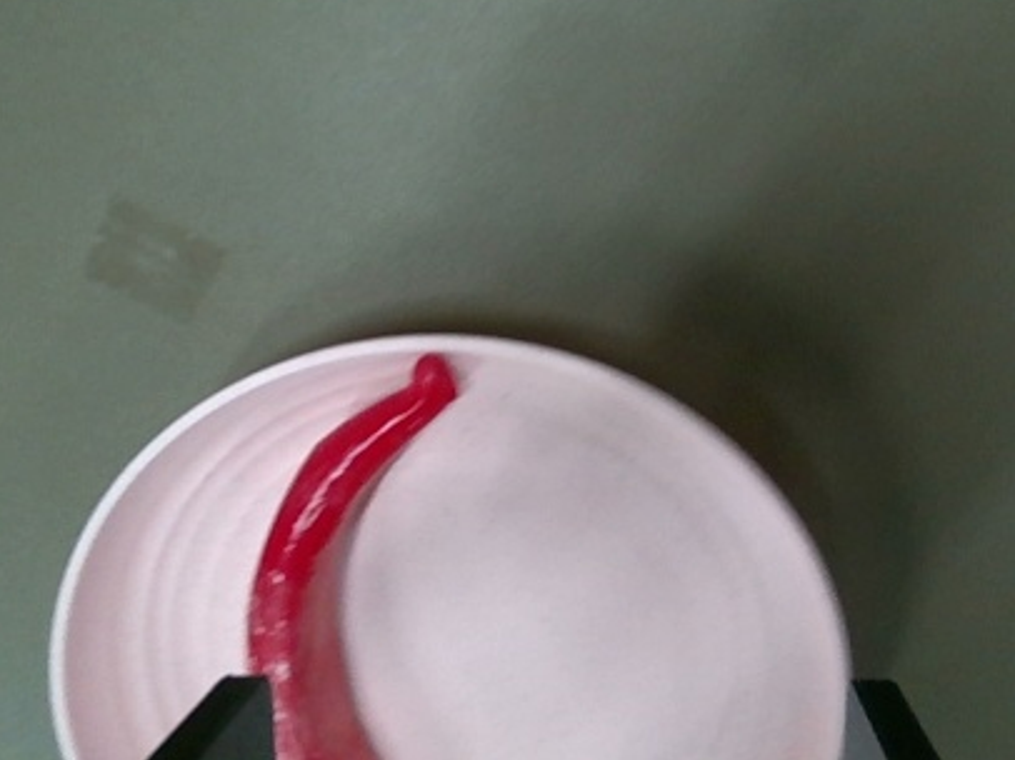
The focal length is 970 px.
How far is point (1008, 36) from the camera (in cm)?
22.6
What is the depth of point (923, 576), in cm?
26.1
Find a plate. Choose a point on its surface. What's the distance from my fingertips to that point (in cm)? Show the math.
Where the fingertips would meet: pixel (564, 699), depth: about 16.4 cm
Plate: pixel (598, 636), depth: about 26.1 cm
Ahead = object depth - fingertip depth = 26.1 - 16.4 = 9.7 cm
Right of the fingertips: about 0.3 cm
Down from the fingertips: about 1.9 cm
Total distance = sqrt(ahead^2 + right^2 + down^2) = sqrt(9.7^2 + 0.3^2 + 1.9^2) = 9.9 cm
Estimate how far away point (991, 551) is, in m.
0.260
